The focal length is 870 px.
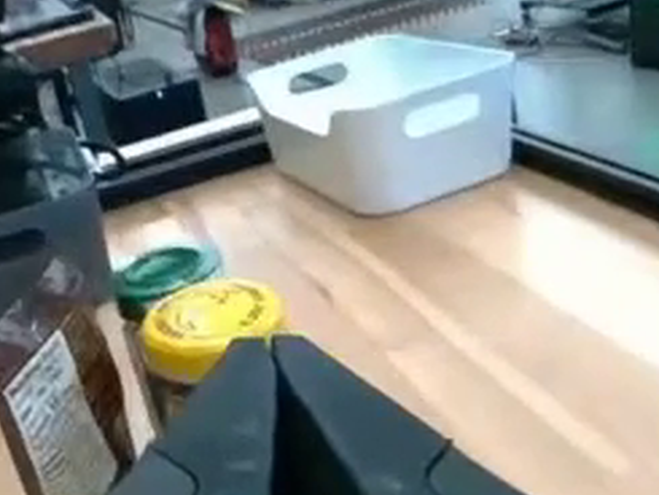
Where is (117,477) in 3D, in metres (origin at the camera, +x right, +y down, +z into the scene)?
(-0.079, 0.086, 0.319)

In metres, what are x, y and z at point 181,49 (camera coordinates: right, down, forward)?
(-0.905, -1.203, 5.253)

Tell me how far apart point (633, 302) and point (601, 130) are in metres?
2.930

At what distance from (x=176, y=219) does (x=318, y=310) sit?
0.737 ft

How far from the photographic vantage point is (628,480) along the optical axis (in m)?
0.351

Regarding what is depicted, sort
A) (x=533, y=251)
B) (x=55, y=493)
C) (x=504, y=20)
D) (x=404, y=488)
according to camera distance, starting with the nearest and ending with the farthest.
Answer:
(x=404, y=488) < (x=55, y=493) < (x=533, y=251) < (x=504, y=20)

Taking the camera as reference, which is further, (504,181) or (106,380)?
(504,181)

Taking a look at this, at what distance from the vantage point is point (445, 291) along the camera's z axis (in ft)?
1.655

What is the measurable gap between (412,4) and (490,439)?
5268 mm

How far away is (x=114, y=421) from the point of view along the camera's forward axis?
32.6 cm

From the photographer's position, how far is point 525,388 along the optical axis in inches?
16.19

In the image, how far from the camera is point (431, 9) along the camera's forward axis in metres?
5.198

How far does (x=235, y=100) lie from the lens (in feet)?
14.671

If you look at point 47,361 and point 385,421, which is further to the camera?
point 47,361

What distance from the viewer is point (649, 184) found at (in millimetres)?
555

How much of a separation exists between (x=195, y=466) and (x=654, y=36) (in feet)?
13.150

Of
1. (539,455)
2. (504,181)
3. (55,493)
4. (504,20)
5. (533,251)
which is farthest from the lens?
(504,20)

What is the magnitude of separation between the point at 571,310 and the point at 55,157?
37.0cm

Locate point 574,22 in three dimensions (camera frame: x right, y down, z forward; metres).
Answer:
(1.150, -1.082, 4.449)

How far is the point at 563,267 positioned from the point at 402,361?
0.393 ft

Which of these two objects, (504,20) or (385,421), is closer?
(385,421)

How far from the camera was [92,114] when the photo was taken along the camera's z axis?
7.537 ft

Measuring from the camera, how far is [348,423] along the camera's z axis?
0.081 meters
